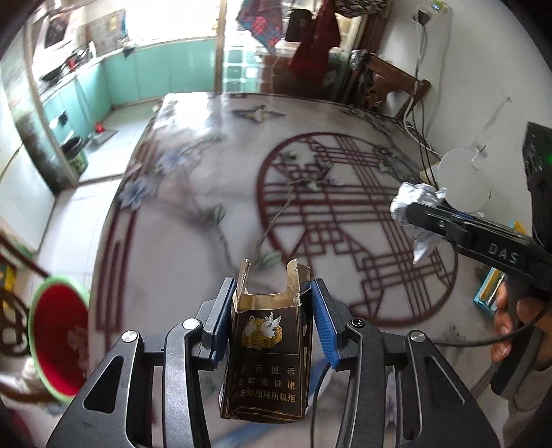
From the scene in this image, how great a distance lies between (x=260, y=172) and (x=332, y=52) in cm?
99.3

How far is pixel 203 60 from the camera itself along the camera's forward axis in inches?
65.95

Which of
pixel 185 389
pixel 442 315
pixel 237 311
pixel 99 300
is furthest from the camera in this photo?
pixel 442 315

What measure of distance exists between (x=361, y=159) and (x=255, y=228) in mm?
292

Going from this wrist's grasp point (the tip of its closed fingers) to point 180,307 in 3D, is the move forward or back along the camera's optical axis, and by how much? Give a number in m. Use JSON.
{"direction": "forward", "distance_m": 0.075}

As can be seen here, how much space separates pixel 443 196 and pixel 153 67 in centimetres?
265.9

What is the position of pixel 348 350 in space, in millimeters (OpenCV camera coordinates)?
(29, 47, 66)

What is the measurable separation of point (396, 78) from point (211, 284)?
98.2 centimetres

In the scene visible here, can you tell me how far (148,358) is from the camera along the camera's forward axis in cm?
6.2

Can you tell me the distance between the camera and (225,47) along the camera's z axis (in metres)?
0.722

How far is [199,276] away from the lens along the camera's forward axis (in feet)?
0.750

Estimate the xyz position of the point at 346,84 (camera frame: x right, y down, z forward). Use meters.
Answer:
(0.389, -0.749, 0.880)

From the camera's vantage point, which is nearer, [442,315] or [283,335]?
[283,335]

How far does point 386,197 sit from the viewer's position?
1.159ft

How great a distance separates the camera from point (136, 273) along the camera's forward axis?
8.47 inches

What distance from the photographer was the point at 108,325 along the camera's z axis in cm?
17.2

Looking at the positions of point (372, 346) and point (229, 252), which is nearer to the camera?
point (372, 346)

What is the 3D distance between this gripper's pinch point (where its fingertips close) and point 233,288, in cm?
3.1

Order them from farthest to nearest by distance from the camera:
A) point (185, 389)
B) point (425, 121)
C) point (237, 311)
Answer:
point (425, 121) > point (237, 311) > point (185, 389)

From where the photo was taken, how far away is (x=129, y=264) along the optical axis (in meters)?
0.219

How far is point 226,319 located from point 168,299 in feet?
0.512

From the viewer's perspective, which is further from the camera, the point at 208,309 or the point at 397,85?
the point at 397,85

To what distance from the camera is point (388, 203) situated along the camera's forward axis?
34.7 cm

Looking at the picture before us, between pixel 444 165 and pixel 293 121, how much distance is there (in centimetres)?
39.1

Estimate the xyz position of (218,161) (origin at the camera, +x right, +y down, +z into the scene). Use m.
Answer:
(-0.091, -0.109, 0.337)

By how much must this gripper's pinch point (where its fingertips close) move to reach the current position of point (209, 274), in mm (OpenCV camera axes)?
(-72, 21, 101)

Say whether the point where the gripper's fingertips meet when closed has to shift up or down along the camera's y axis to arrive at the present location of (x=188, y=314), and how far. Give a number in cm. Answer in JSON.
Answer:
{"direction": "down", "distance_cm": 6.1}
